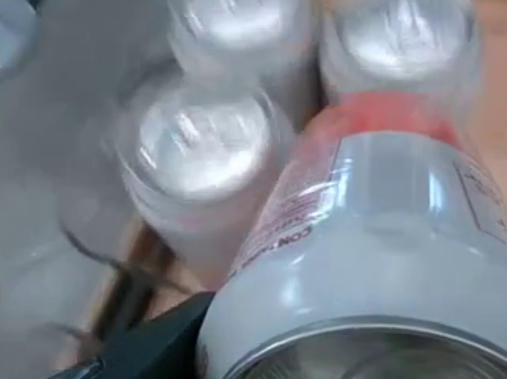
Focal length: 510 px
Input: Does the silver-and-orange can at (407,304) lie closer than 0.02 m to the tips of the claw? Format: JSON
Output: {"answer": false}
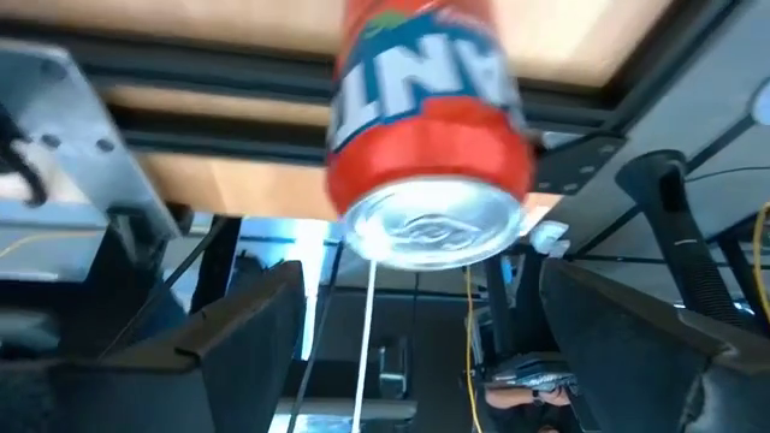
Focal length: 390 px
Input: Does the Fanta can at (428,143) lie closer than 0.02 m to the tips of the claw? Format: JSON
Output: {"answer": false}
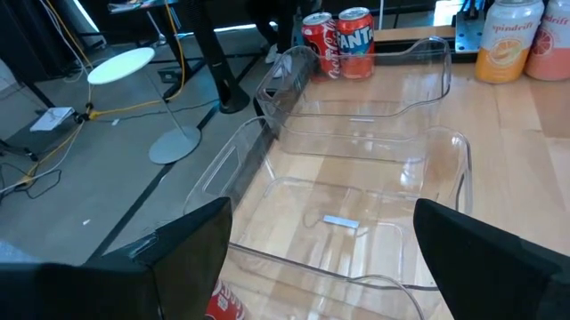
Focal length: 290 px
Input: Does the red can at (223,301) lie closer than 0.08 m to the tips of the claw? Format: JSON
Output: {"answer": false}
